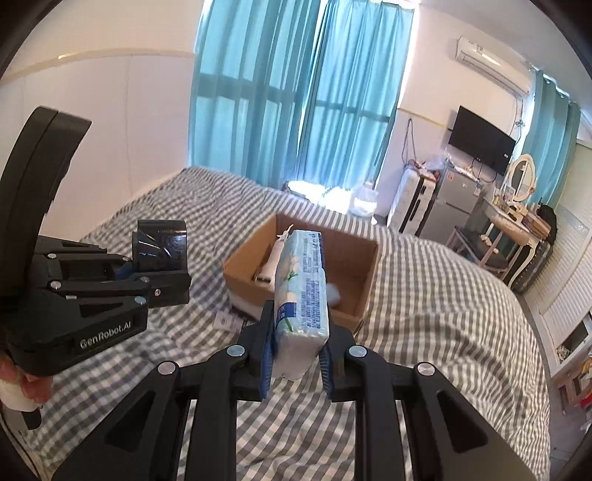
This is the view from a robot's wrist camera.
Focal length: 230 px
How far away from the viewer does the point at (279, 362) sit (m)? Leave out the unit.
0.097
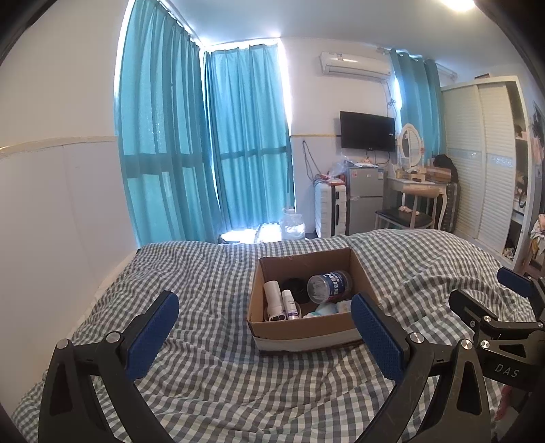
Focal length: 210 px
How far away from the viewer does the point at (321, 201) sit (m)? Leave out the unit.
2.035
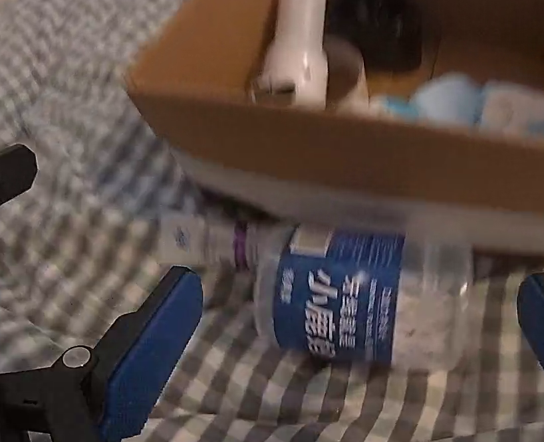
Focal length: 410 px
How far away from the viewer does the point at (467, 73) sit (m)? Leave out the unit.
0.257
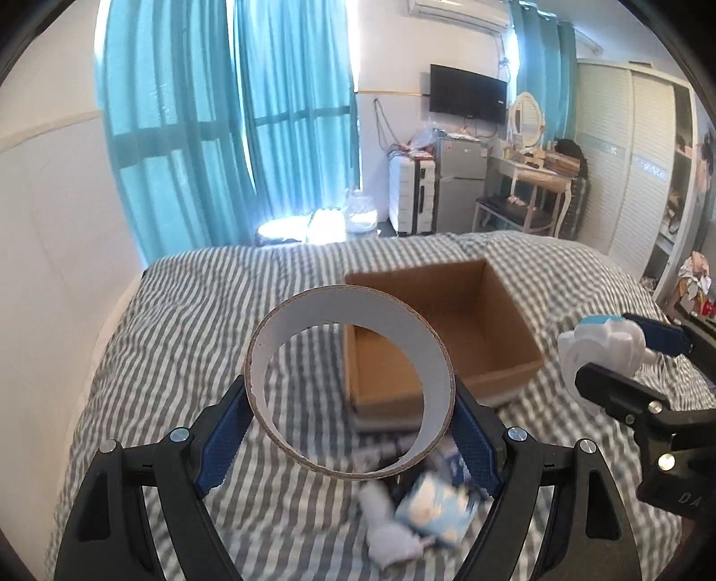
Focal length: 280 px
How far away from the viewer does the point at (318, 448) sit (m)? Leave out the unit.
0.299
